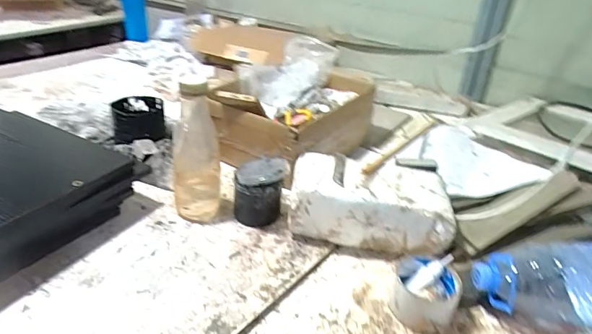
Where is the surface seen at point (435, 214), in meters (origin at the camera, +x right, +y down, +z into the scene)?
(0.200, 0.068, 0.605)

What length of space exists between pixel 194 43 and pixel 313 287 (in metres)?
1.542

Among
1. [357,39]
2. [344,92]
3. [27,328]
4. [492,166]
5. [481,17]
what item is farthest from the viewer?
[357,39]

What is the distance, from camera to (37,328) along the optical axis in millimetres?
496

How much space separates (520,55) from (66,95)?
4.228ft

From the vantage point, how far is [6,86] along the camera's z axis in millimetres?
1271

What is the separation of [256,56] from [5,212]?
39.01 inches

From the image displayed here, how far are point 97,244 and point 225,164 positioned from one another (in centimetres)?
30.6

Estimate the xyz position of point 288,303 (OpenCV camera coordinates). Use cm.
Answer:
(-1.0, 18.5, 57.3)

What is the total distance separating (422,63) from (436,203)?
82.6cm

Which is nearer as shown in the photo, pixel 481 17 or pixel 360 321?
pixel 360 321

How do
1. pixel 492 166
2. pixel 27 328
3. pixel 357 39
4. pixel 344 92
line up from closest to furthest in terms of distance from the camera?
1. pixel 27 328
2. pixel 492 166
3. pixel 344 92
4. pixel 357 39

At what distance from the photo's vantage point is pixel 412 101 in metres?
1.240

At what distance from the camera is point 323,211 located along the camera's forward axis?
2.052 ft

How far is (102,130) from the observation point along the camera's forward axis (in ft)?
3.214

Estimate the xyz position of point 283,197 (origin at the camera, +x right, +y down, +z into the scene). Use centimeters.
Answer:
(-2.4, 5.7, 78.9)

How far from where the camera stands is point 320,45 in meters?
1.005

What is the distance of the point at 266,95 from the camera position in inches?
37.29

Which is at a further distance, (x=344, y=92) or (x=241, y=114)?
(x=344, y=92)

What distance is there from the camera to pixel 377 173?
66.6 centimetres

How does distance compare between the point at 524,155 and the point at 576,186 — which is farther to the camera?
the point at 524,155

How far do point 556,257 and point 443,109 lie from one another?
2.236 feet

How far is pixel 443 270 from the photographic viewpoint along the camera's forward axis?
1.858 feet
